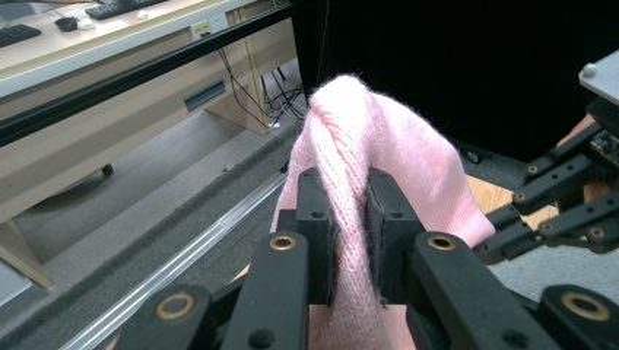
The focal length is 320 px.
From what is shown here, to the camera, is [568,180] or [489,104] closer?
[568,180]

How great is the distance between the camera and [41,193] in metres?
1.059

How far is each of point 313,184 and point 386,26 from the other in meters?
1.398

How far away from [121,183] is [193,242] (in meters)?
0.606

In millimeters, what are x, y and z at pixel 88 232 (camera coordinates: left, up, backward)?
(955, -248, -1354)

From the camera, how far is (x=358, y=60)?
4.958 feet

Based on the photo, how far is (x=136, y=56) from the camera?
1.104 meters

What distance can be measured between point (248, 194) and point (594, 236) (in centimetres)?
133.7

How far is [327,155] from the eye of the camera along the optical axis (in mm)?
97

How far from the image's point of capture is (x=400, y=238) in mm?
77

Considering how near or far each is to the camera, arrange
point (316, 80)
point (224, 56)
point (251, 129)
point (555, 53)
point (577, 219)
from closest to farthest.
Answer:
point (577, 219) < point (555, 53) < point (224, 56) < point (316, 80) < point (251, 129)

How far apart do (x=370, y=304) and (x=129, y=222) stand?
5.037 ft

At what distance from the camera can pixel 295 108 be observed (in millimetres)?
1939

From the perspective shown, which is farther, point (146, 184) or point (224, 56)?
point (146, 184)

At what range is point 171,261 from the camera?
1.210m

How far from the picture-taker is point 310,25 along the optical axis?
1298 millimetres

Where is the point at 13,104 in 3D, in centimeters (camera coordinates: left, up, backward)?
(84.5, 20.2, -89.8)
